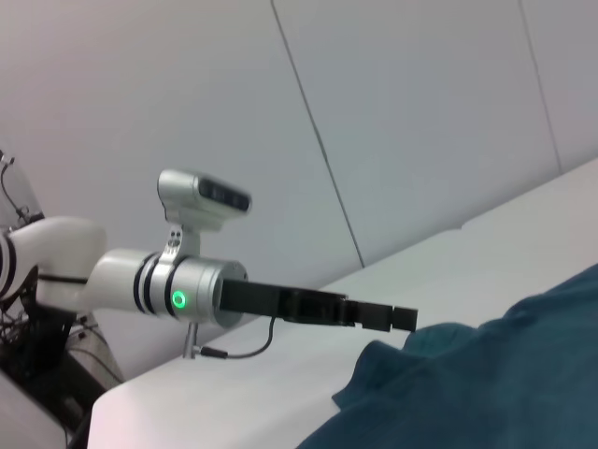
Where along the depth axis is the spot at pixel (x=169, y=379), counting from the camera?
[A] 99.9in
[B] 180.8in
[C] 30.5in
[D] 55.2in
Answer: [C] 30.5in
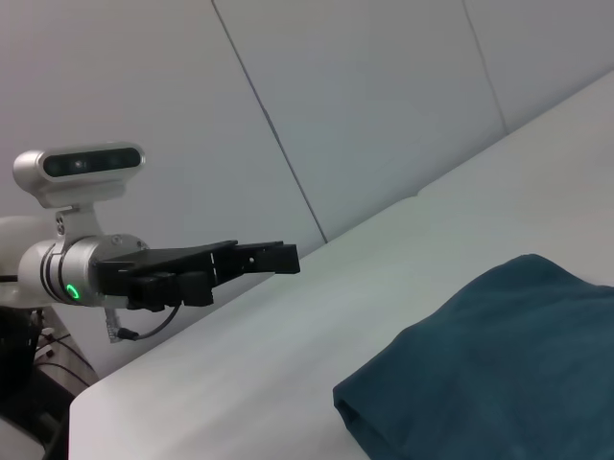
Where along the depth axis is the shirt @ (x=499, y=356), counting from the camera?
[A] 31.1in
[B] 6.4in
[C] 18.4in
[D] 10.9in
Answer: [C] 18.4in
